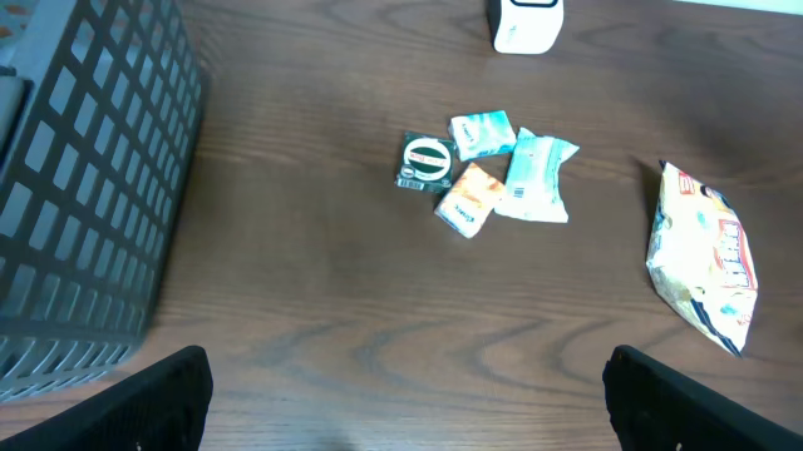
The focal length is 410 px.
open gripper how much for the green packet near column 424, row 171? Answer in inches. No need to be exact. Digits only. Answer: 2
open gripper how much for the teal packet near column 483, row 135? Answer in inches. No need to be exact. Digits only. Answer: 2
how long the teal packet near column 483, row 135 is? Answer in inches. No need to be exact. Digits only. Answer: 3
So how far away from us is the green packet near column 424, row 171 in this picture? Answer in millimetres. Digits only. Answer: 475
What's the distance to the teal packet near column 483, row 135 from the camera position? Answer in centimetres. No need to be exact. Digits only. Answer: 49
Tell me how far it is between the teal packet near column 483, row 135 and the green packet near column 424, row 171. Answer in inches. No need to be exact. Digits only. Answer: 3
